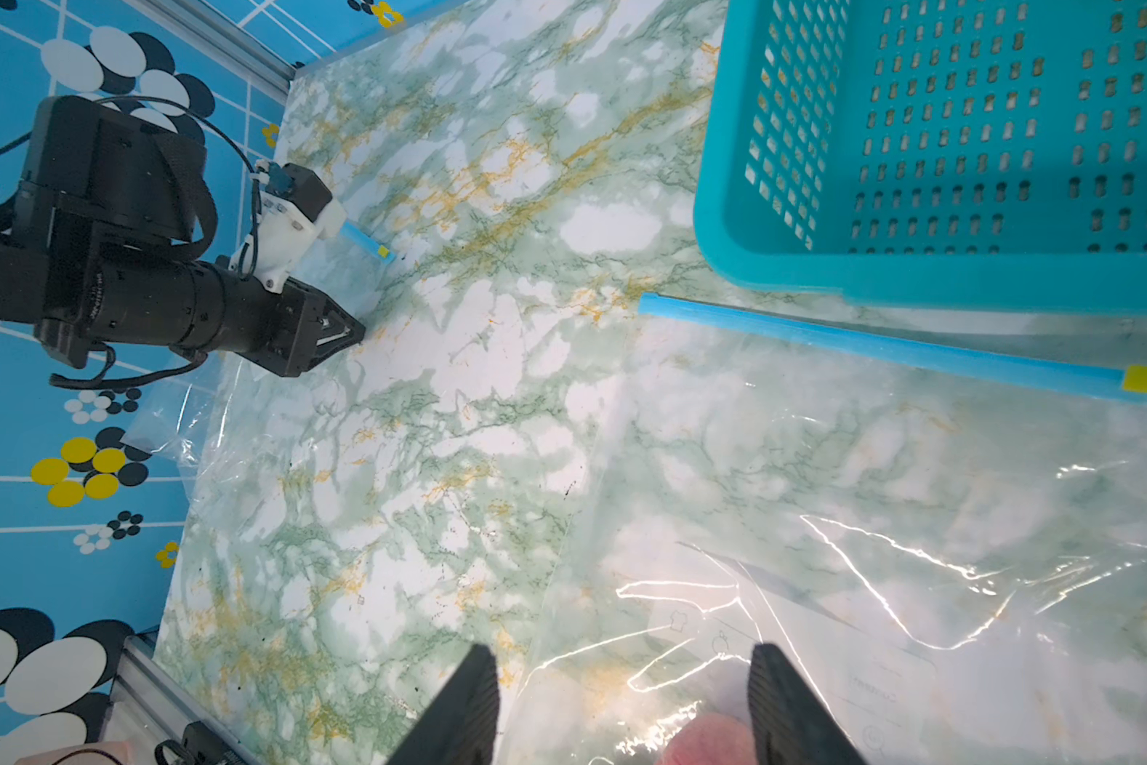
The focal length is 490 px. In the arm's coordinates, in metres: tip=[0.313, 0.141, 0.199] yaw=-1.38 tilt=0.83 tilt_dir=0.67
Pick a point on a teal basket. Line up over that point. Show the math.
Teal basket: pixel (1000, 139)
Where the gripper would land: (772, 584)
Gap right in the image ≈ 0.125 m
Gap up in the image ≈ 0.203 m
Image right, in the arm's axes = (cos(yaw), sin(yaw)) = (cos(-1.38), sin(-1.38)) = (0.190, -0.982)
Image up, in the arm's axes = (-sin(yaw), cos(yaw)) = (0.982, 0.190)
Move = gap right × image right + gap up × image up = 0.125 × (0.190, -0.982) + 0.203 × (0.982, 0.190) = (0.223, -0.084) m
Target = tip + move = (0.313, 0.141) + (0.223, -0.084) = (0.536, 0.057) m
Length of the move = √(0.223² + (-0.084)²) = 0.238 m
Already lined up (within 0.02 m)? 0.238 ≥ 0.02, so no
